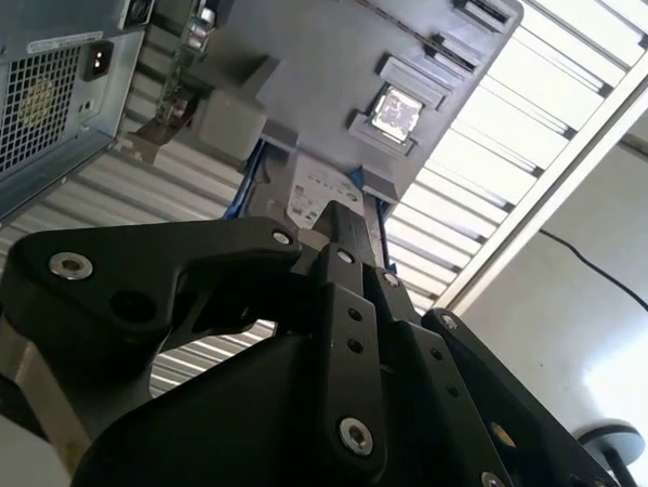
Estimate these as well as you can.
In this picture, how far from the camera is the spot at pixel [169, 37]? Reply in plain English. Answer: The camera is separated from the spot at pixel [169, 37] by 318 millimeters.
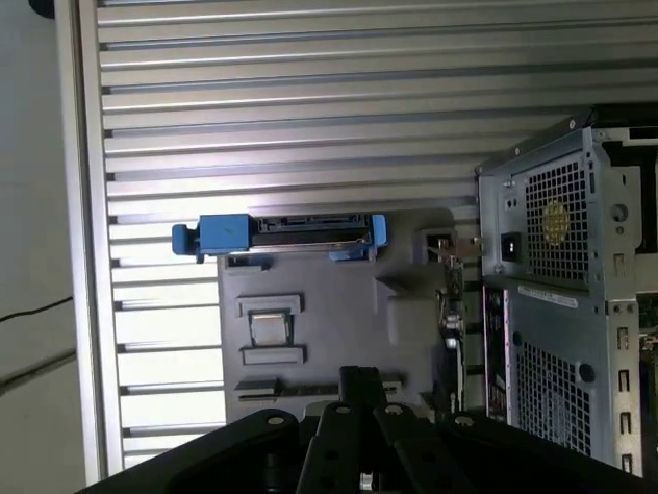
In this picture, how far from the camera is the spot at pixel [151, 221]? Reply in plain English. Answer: The camera is separated from the spot at pixel [151, 221] by 378 millimeters.
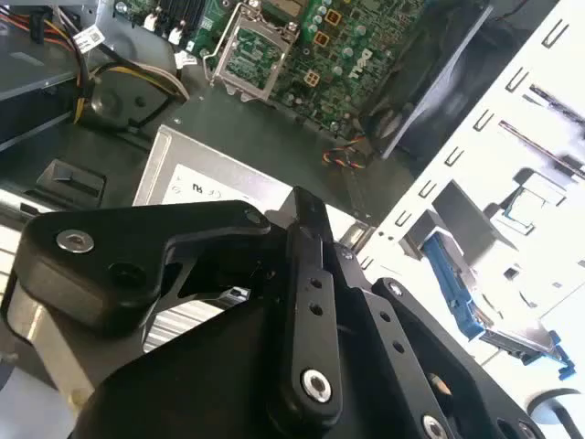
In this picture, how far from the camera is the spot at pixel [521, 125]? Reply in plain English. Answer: The camera is separated from the spot at pixel [521, 125] by 345 millimeters.
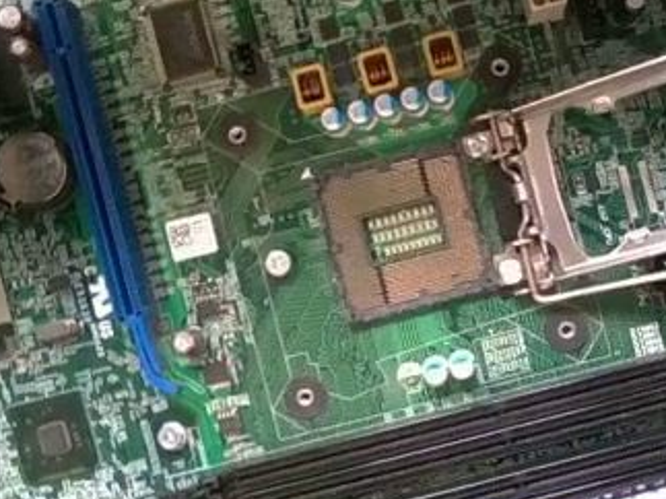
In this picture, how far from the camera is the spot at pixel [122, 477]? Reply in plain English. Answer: The camera is separated from the spot at pixel [122, 477] by 237 millimeters.
